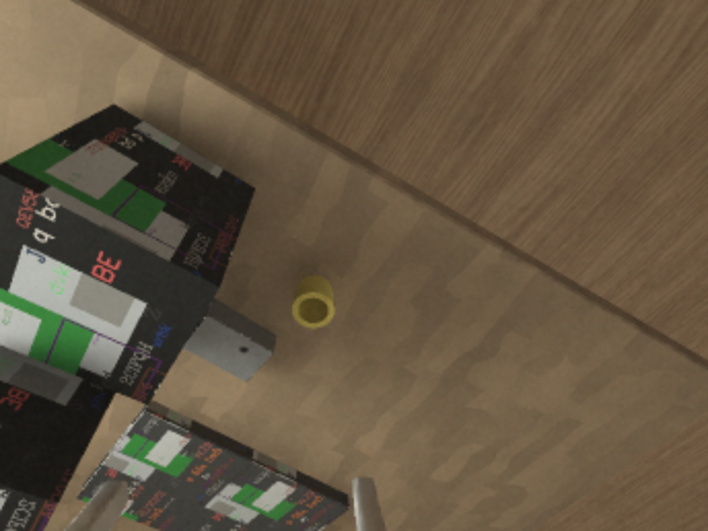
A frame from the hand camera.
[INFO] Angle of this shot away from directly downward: 29 deg
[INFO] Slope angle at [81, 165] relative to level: 90 deg
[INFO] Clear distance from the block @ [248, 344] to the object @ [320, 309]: 39 millimeters
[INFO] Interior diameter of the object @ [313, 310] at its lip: 22 millimeters
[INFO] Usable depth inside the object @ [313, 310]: 26 millimeters
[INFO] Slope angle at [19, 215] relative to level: 0 deg
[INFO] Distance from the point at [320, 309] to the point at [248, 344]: 63 millimeters
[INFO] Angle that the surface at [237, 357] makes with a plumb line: 88 deg
